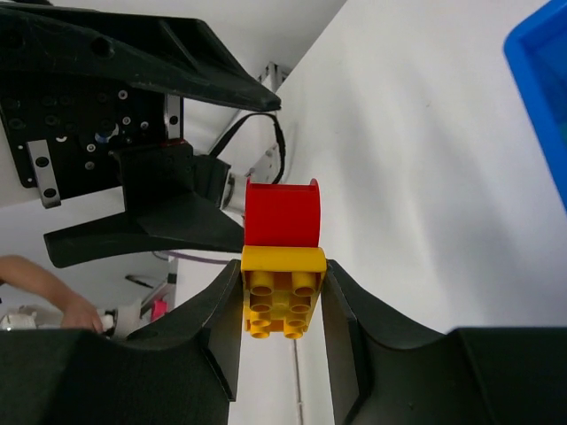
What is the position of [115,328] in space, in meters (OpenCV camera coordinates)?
(-0.536, 0.342, 1.062)

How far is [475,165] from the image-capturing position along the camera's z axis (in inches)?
12.44

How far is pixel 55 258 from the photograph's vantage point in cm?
20.1

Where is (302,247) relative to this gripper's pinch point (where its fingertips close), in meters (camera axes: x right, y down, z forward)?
(0.008, -0.009, -0.009)

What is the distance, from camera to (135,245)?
213mm

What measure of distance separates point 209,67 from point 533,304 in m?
0.27

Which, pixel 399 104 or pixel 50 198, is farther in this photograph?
pixel 399 104

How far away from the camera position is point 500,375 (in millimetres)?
31

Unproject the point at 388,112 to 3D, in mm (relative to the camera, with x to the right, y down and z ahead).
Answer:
(121, -128, 426)

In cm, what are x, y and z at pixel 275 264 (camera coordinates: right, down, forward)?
(-0.5, 1.8, 13.2)

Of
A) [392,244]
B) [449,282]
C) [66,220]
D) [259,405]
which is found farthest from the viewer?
[66,220]

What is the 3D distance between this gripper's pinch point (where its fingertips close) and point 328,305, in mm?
34

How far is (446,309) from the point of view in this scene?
12.08 inches

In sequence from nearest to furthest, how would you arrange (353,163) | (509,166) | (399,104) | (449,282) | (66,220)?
1. (509,166)
2. (449,282)
3. (399,104)
4. (353,163)
5. (66,220)

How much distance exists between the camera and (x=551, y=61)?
24.3 centimetres

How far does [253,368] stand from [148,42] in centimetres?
47.9

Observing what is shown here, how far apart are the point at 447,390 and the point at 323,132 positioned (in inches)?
20.38

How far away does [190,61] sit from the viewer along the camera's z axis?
17.0 cm

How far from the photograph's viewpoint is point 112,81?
190mm

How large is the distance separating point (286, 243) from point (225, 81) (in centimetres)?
8.3

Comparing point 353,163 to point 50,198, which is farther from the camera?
point 353,163

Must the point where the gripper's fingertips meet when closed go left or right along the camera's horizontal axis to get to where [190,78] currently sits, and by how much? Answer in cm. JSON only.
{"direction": "left", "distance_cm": 4.2}

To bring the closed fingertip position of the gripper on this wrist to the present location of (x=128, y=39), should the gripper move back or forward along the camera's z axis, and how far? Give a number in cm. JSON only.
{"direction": "forward", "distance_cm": 2.6}

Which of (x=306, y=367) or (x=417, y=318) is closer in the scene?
(x=417, y=318)

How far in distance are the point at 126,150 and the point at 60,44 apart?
7.6 centimetres

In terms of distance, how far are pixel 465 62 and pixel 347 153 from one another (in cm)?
17.4

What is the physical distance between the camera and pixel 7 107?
0.16 m
